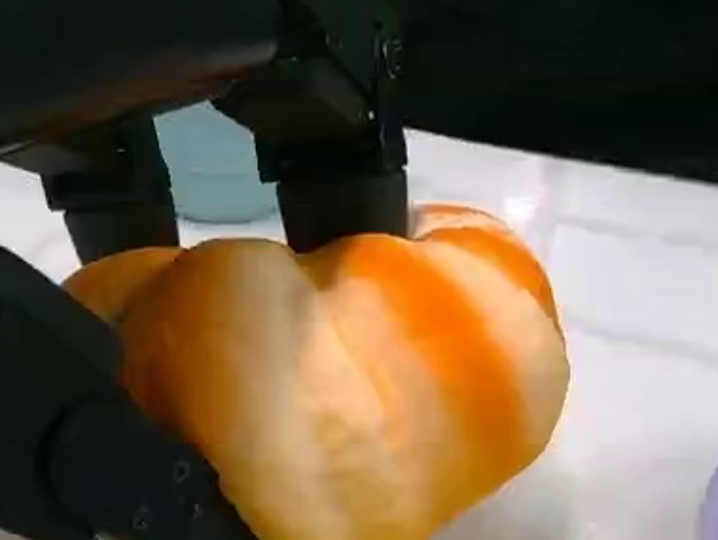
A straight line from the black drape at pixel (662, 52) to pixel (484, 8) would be 129 millimeters long.
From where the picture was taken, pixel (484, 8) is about 544 millimeters away.
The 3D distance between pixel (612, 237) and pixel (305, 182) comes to 231 millimeters.
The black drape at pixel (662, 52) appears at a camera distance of 546 millimeters.
